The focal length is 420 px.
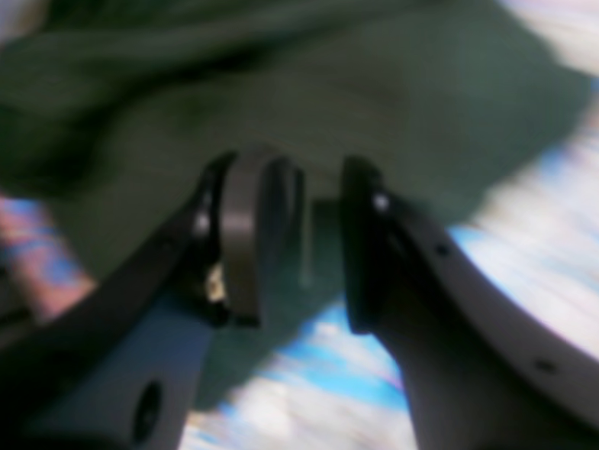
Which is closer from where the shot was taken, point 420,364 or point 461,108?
point 420,364

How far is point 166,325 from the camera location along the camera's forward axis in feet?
0.245

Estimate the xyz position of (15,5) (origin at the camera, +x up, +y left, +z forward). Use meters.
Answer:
(0.107, 0.138, 0.197)

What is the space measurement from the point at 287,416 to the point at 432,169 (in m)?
0.135

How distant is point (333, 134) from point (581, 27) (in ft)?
0.338

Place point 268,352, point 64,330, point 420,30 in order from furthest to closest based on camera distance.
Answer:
point 268,352
point 420,30
point 64,330

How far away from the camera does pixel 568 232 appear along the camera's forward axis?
171 mm

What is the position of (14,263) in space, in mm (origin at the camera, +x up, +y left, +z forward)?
(-20, 149, 218)

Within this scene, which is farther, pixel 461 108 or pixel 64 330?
pixel 461 108

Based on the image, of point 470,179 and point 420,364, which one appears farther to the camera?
point 470,179

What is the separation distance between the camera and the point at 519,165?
169 millimetres

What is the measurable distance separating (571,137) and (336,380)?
5.72 inches

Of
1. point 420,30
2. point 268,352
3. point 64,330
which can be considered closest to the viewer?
point 64,330

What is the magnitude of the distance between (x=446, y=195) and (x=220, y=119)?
3.81 inches

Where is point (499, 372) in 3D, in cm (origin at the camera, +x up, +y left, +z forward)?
(-1.9, -2.6, 5.6)

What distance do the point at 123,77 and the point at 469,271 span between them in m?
0.161

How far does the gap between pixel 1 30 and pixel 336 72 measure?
171 millimetres

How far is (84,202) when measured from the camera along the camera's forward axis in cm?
18.9

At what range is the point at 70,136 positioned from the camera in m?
0.183

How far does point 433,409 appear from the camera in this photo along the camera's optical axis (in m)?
0.078

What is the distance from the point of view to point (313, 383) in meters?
0.202

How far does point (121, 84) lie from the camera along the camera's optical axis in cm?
17.6

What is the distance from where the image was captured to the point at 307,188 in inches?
6.71
